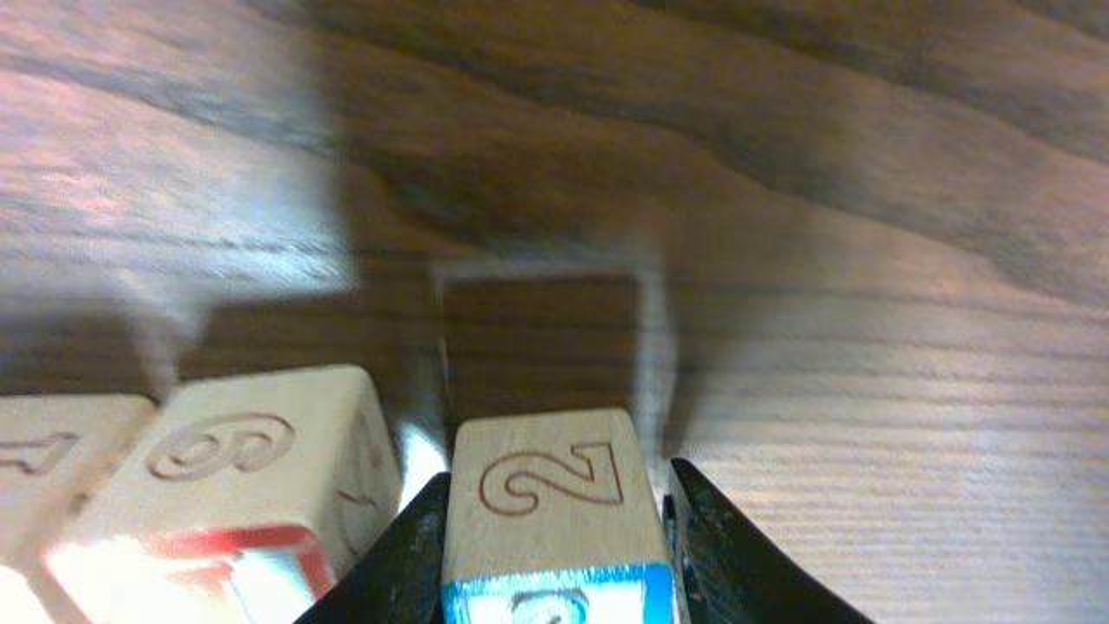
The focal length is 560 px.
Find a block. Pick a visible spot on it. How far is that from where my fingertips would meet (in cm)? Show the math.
Where the fingertips would meet: pixel (547, 516), depth ≈ 9.5 cm
Block: pixel (557, 557), depth ≈ 7.2 cm
Forward = object depth - fingertip depth = 7.2 - 9.5 = -2.3 cm
Right of the fingertips ≈ 0.1 cm
Down from the fingertips ≈ -0.3 cm
Total distance = √(forward² + right² + down²) = √((-2.3)² + 0.1² + (-0.3)²) = 2.3 cm
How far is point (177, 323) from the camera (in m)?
0.081
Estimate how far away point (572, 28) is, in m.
0.067
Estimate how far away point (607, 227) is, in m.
0.079
